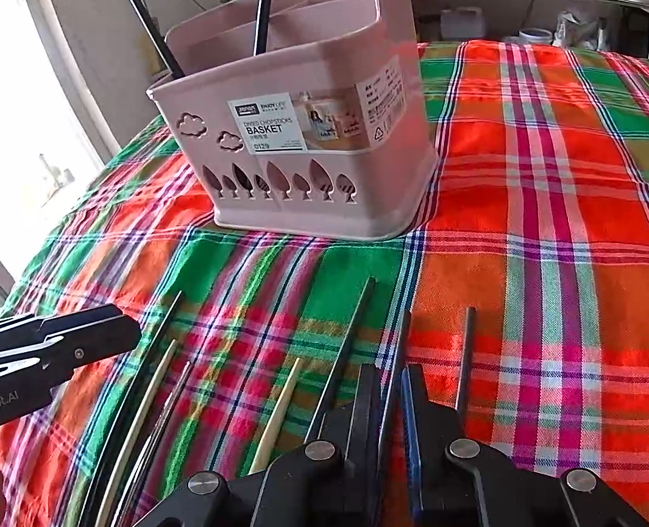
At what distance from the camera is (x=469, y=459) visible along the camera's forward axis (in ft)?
0.223

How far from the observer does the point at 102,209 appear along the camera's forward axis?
35.7cm

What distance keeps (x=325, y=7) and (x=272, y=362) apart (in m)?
0.175

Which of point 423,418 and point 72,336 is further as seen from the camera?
point 72,336

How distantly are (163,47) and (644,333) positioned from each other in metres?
0.304

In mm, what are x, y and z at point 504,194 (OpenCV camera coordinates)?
(100, -41, 192)

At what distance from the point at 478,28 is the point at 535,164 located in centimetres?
123.2

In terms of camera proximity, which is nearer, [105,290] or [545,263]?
[545,263]

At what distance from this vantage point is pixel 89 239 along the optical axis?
1.066 ft

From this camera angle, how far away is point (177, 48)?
205 mm

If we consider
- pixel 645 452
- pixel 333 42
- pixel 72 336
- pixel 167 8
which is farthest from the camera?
pixel 167 8

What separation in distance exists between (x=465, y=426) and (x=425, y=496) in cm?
6.5

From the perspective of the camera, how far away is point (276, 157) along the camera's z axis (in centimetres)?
19.2

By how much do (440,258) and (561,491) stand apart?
132 millimetres

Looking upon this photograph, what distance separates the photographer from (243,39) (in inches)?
7.48

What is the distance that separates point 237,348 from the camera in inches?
7.01

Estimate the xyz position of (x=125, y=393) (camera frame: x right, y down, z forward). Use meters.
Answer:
(-0.116, 0.070, 0.182)

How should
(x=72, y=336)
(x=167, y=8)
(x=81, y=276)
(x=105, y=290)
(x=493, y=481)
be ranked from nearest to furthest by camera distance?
(x=493, y=481) < (x=72, y=336) < (x=105, y=290) < (x=81, y=276) < (x=167, y=8)

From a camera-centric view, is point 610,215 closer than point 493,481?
No

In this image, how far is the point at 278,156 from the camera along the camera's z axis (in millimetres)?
191

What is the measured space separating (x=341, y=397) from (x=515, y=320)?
3.12 inches

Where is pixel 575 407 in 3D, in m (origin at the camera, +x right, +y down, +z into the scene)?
(0.090, 0.053, 0.107)

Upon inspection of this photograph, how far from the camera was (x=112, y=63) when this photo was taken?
1079mm
